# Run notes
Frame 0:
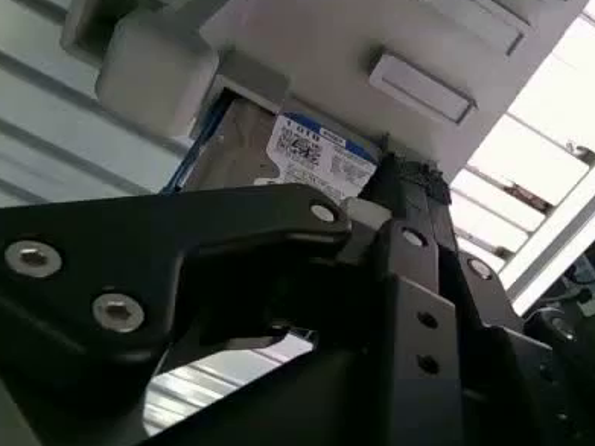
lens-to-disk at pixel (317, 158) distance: 28.5 centimeters
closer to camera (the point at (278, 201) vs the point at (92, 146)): the point at (278, 201)
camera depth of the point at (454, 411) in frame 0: 7.5 centimeters
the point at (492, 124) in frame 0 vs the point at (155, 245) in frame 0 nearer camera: the point at (155, 245) in frame 0
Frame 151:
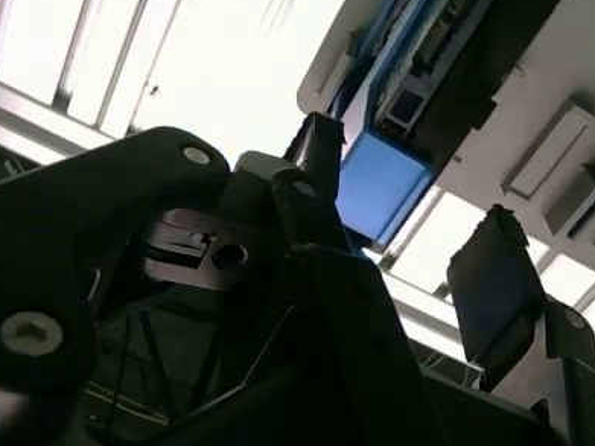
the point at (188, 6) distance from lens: 30.1 centimeters
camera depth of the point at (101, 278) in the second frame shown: 9.2 centimeters
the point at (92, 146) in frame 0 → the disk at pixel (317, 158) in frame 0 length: 15.3 centimeters
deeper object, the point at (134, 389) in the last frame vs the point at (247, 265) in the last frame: the point at (134, 389) in the last frame
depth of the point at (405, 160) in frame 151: 15.4 centimeters
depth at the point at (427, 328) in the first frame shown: 8.9 centimeters
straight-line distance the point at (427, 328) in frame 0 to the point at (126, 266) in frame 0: 4.3 centimeters
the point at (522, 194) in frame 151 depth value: 30.5 centimeters
